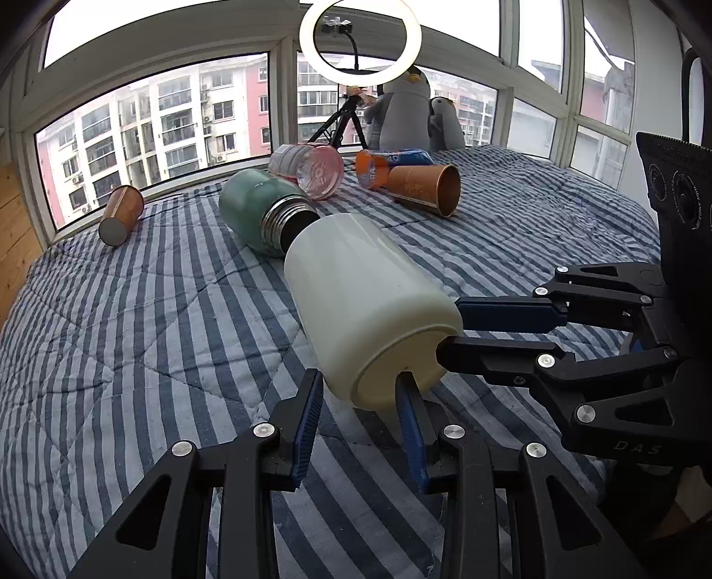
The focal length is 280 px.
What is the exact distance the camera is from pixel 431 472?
0.065m

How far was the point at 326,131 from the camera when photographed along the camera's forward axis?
0.603m

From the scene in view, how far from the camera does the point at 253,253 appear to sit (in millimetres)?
268

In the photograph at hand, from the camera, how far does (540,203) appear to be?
1.488ft

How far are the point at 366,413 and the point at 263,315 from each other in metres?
0.104

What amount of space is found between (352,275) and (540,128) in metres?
1.696

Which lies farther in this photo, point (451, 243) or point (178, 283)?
point (451, 243)

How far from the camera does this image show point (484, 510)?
0.044 m

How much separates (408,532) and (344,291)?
0.113 metres

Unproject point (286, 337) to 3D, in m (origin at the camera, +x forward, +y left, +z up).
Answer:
(0.180, 0.046, -0.031)

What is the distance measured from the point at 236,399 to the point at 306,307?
0.226 feet

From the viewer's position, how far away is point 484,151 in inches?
27.97

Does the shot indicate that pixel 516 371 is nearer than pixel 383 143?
Yes

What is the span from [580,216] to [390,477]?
0.615 m

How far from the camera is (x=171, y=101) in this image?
0.427 meters

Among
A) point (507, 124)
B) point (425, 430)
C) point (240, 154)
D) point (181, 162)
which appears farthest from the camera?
point (507, 124)

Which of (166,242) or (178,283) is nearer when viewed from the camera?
(178,283)

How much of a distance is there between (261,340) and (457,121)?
0.876 m

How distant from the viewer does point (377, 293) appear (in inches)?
4.29

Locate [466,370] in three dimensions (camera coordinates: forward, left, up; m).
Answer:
(0.111, -0.048, -0.035)

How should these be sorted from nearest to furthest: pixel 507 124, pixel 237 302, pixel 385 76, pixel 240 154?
pixel 237 302, pixel 385 76, pixel 240 154, pixel 507 124

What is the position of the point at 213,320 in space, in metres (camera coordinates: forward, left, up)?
(0.190, 0.107, -0.022)

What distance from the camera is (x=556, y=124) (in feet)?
3.759
